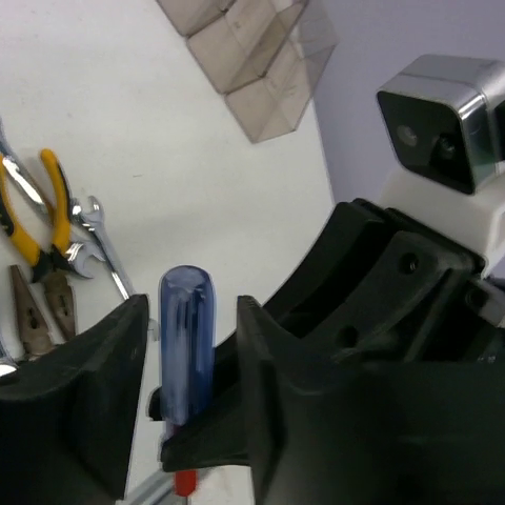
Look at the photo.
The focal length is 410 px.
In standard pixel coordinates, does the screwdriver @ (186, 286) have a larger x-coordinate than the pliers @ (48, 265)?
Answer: yes
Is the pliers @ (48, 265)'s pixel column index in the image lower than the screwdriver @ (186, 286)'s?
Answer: yes
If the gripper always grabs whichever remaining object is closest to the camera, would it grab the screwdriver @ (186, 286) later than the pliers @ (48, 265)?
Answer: no
